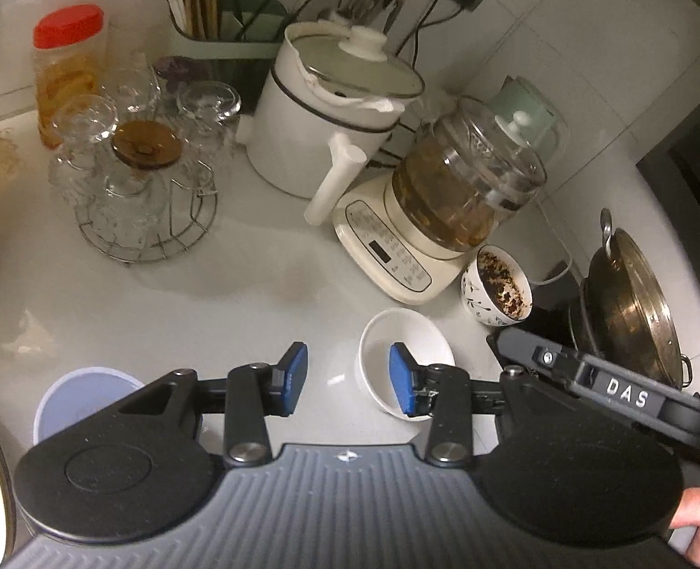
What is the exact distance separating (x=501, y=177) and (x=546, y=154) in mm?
403

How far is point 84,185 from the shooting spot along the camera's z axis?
0.714 ft

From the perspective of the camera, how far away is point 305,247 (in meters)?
0.40

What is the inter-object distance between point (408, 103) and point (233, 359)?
1.034ft

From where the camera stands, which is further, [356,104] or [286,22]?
[286,22]

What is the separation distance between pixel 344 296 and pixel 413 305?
0.274ft

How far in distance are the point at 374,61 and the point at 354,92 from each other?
63mm

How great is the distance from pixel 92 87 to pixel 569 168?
992 mm

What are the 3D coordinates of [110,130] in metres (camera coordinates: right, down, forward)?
(-0.186, -0.118, 0.199)

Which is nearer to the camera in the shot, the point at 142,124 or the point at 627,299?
the point at 142,124

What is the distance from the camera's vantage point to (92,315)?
252mm

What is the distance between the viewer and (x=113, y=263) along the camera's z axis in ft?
0.93

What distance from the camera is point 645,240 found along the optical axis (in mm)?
617

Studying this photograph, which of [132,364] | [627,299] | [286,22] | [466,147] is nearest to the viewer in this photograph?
[132,364]

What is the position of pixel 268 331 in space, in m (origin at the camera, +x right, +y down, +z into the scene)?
(-0.080, 0.047, 0.333)

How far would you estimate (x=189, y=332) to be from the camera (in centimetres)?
29.4

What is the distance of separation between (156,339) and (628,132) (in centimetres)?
99.2

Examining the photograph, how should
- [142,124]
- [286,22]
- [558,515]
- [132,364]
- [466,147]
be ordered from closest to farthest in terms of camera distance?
[558,515] → [142,124] → [132,364] → [466,147] → [286,22]

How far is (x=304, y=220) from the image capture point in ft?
1.38

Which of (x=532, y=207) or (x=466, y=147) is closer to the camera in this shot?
(x=466, y=147)

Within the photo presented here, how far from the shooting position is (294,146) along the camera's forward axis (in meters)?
0.36

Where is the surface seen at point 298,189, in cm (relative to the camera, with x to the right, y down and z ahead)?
(-6.5, -11.8, 41.8)

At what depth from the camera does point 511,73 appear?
0.74m
